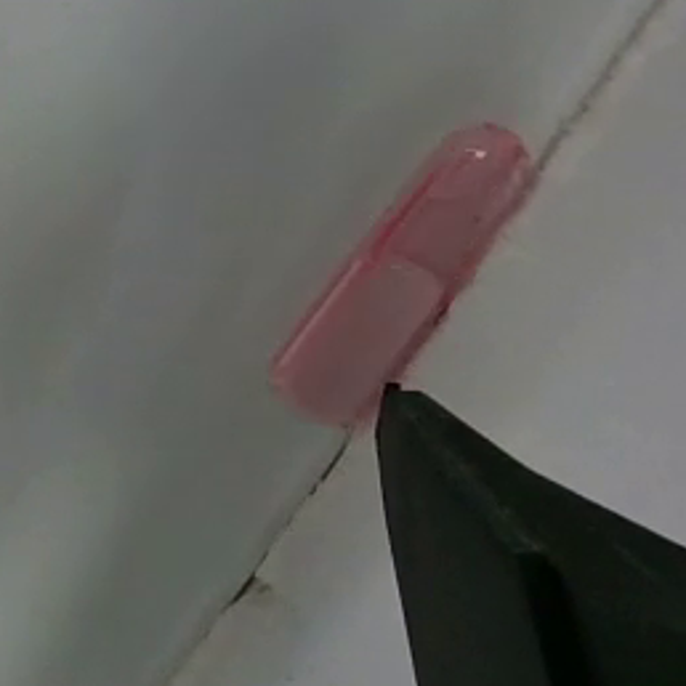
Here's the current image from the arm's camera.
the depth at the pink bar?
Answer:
About 25.3cm.
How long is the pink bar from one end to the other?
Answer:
around 8.4cm
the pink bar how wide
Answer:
Roughly 2.7cm.
